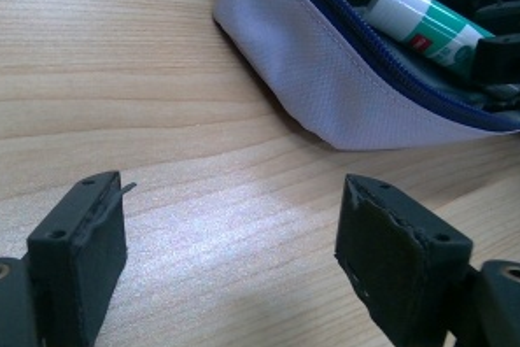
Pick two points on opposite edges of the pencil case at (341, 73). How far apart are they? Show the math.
True size ≈ 12.7 cm
Endpoints: (230, 36), (515, 132)
Size in pixels = sqrt((515 - 230)^2 + (132 - 36)^2) = 301 px
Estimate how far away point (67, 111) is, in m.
0.123
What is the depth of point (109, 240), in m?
0.082
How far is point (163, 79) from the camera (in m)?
0.146
